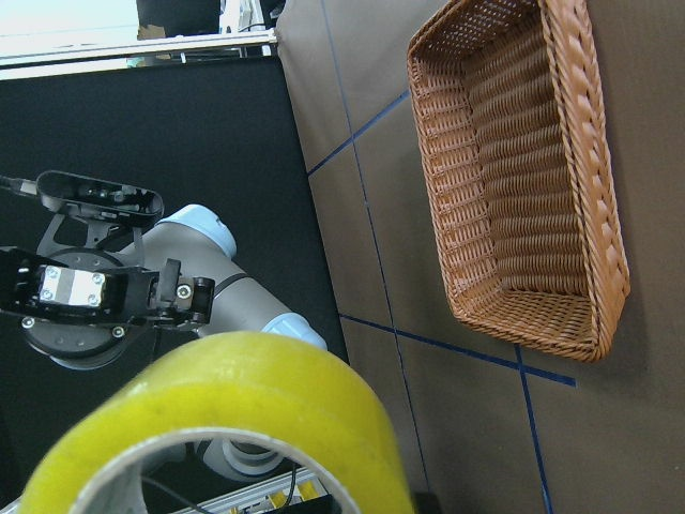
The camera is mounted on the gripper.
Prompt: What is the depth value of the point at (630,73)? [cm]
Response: 39.0 centimeters

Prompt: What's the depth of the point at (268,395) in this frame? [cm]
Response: 11.9 centimeters

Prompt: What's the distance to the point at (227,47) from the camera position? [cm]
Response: 131.4 centimeters

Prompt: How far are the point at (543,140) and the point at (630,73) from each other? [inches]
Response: 4.2 inches

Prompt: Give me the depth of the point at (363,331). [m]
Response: 1.209 meters

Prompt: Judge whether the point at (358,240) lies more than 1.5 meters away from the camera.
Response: Nope

